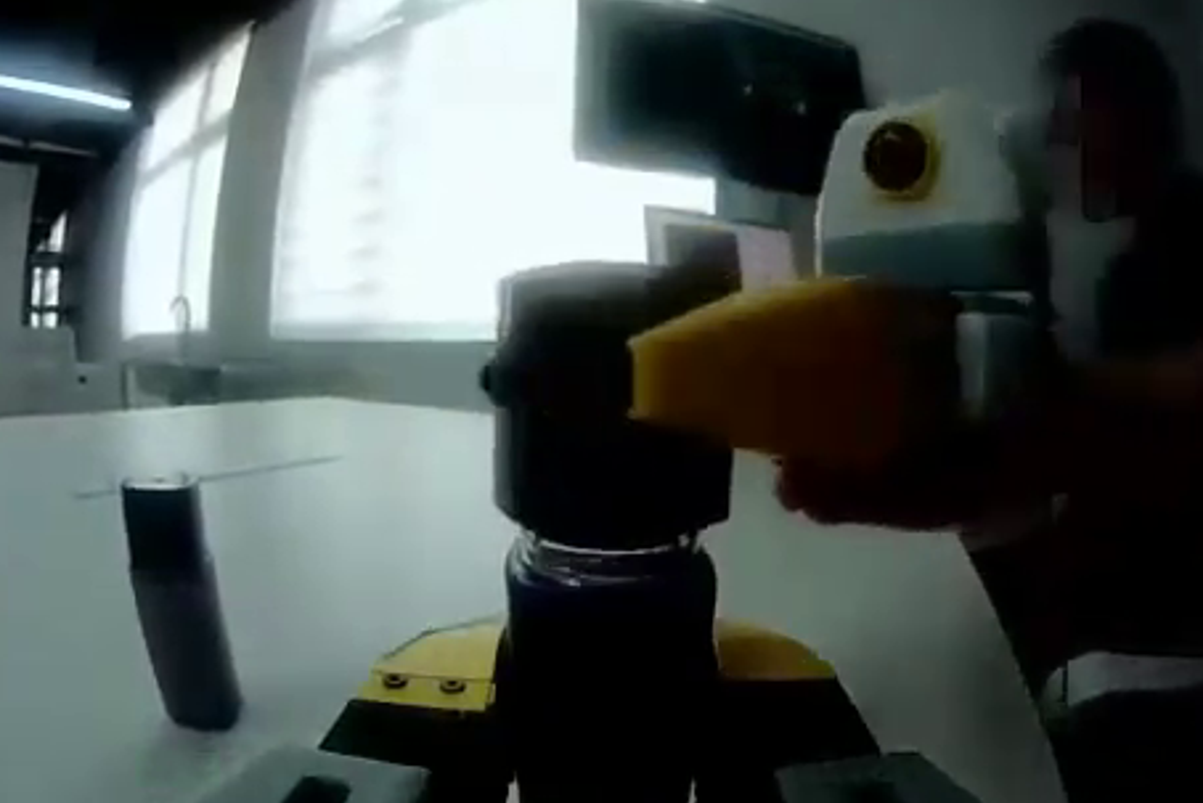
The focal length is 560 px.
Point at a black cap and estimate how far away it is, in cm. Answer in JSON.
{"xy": [592, 478], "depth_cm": 7.7}
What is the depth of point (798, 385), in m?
0.06
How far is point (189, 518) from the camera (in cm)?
13.1
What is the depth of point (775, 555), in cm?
31.2
